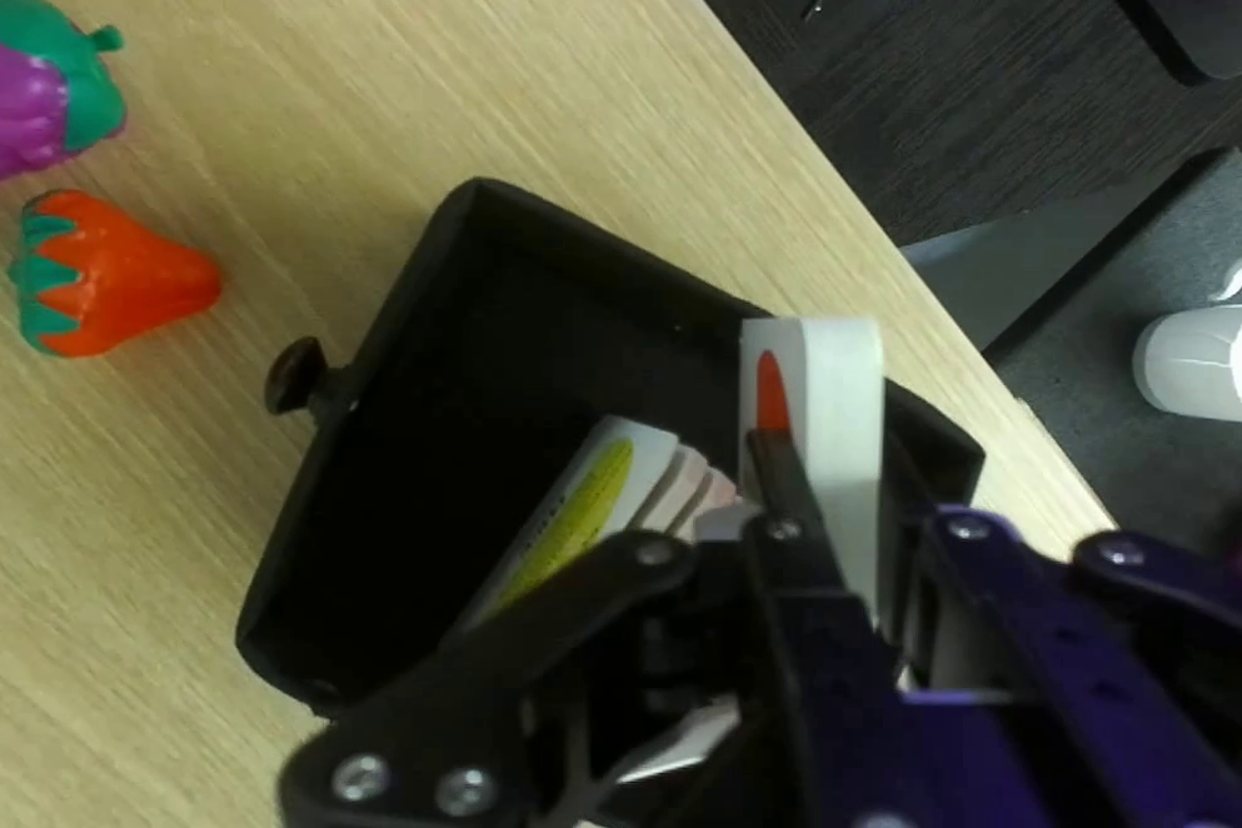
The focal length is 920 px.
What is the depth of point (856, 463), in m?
0.159
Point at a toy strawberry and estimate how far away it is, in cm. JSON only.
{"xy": [119, 278], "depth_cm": 24.6}
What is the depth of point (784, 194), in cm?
31.9
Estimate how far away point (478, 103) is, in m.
0.298
